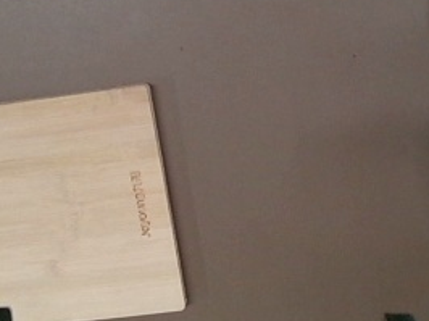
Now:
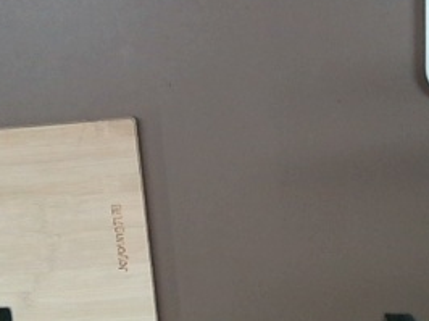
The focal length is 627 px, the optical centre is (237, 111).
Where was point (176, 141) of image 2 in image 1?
[191, 105]
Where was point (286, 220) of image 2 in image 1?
[306, 179]
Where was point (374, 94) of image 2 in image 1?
[391, 47]
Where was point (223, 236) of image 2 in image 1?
[243, 198]
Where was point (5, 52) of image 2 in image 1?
[17, 25]
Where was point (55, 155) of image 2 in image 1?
[72, 125]
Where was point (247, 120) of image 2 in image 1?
[261, 80]
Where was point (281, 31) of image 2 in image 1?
out of view
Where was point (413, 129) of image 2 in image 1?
out of view
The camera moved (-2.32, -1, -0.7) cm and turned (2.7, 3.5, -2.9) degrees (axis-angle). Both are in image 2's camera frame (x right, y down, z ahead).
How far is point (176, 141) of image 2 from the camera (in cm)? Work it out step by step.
Same point in image 1: (191, 105)
Lens distortion: small
Without the rotation = (191, 105) rotated by (-2.7, -3.5, 2.9) degrees = (152, 131)
Parallax in x = 152 − 176 = -24 px
Pixels from centre = 152 − 237 = -85 px
Depth = (focal length × move right − pixels from centre × move ahead) / parallax = (627 × (-2.32) − (-85) × (-0.7)) / (-24) = (-1454.64 − 59.5) / (-24) = -1514.14 / (-24) = 63.1 cm
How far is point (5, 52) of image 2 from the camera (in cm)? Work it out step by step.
Same point in image 1: (17, 25)
Lens distortion: small
Without the rotation = (17, 25) rotated by (-2.7, -3.5, 2.9) degrees = (-22, 41)
Parallax in x = -22 − 5 = -27 px
Pixels from centre = -22 − 237 = -259 px
Depth = (focal length × move right − pixels from centre × move ahead) / parallax = (627 × (-2.32) − (-259) × (-0.7)) / (-27) = (-1454.64 − 181.3) / (-27) = -1635.94 / (-27) = 60.6 cm
